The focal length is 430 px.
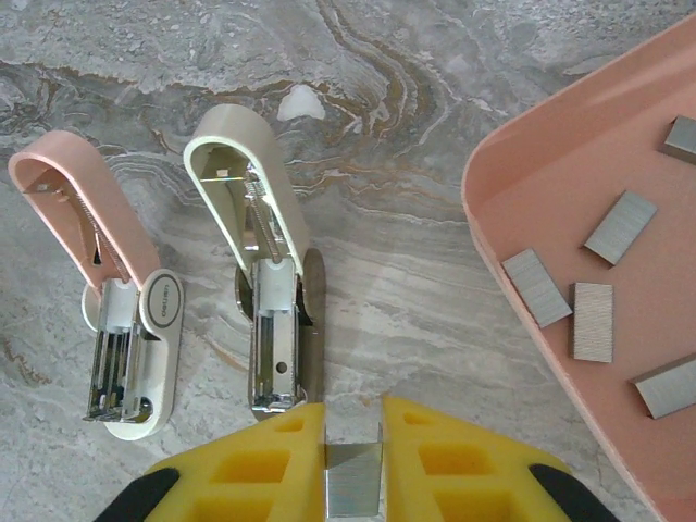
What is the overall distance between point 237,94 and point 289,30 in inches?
1.51

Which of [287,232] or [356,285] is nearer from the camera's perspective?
[287,232]

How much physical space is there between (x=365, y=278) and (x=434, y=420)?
0.296 feet

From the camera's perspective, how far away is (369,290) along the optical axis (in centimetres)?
16.5

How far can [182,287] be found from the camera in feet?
0.577

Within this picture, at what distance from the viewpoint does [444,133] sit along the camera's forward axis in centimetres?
17.2

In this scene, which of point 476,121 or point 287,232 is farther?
point 476,121

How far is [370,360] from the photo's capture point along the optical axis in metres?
0.160

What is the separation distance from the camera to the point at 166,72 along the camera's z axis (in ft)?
0.668

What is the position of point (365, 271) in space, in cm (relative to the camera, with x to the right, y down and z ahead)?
(0.6, 0.4, 16.7)

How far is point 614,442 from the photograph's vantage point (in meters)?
0.139

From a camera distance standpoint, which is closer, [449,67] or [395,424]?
[395,424]

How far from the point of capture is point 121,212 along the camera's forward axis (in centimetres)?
14.3

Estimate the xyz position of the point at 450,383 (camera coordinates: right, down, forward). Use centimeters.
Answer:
(3.7, 4.4, 15.3)

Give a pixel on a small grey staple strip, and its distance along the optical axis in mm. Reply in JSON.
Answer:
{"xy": [353, 481], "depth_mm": 99}

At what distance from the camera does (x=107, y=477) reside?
0.169 m

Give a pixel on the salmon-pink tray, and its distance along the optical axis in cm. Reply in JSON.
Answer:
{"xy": [511, 185], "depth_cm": 16.0}

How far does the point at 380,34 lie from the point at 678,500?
20.5cm

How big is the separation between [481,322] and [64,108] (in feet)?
0.729
